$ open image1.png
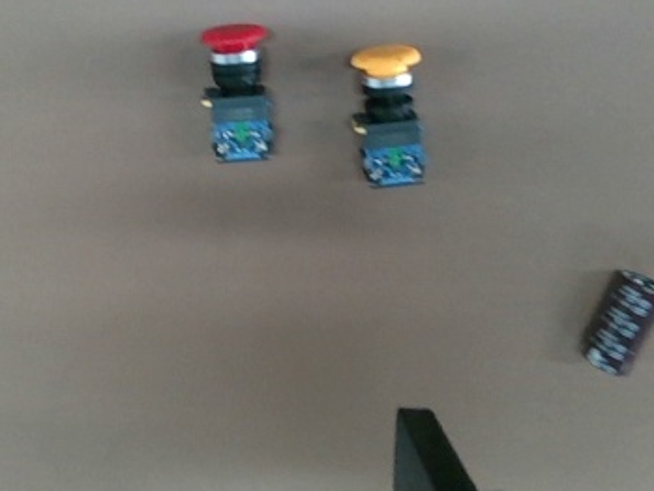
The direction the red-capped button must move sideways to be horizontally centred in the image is right.
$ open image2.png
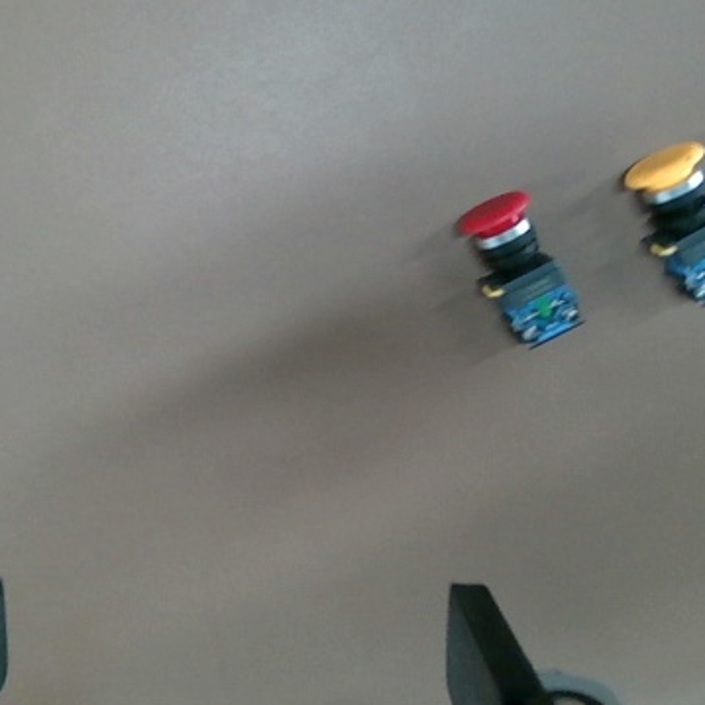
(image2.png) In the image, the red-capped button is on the right.
